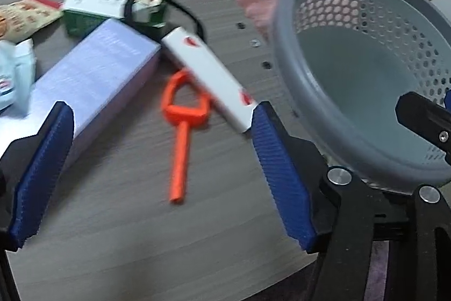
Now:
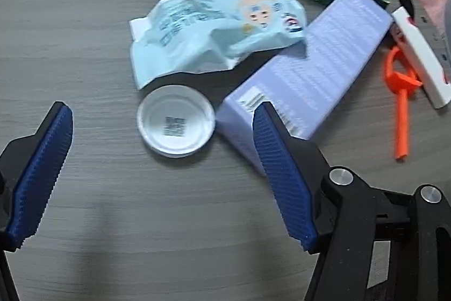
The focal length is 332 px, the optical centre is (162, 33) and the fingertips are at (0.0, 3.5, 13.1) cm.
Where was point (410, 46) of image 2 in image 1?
[191, 69]
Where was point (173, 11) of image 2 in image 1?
out of view
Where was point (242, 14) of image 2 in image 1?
out of view
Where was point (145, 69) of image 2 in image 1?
out of view
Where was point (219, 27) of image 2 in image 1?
out of view
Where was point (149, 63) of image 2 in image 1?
out of view
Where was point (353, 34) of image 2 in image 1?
[91, 79]
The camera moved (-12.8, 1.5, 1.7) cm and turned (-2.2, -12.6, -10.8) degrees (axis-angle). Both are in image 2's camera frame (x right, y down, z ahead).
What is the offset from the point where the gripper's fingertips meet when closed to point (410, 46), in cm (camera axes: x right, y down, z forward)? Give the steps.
In image 1: (191, 69)
Lens distortion: too large to triangulate
Depth ≈ 20.3 cm
Right of the camera ≈ 19.2 cm
Down from the camera ≈ 1.0 cm
Offset = (right, down, depth) − fingertips = (19.2, 1.0, 20.3) − (0.0, 3.5, 13.1) = (19.2, -2.5, 7.2) cm
Between the fingers? no
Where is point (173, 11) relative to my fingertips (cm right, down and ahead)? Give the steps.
In image 1: out of view, so can't triangulate
Depth ≈ 19.0 cm
Right of the camera = (x − centre x) × depth ÷ focal length = (173 − 162) × 19.0 ÷ 332 = 0.6 cm
Down from the camera = (y − centre y) × depth ÷ focal length = (11 − 33) × 19.0 ÷ 332 = -1.3 cm
Offset = (right, down, depth) − fingertips = (0.6, -1.3, 19.0) − (0.0, 3.5, 13.1) = (0.6, -4.8, 5.9) cm
Between the fingers? no
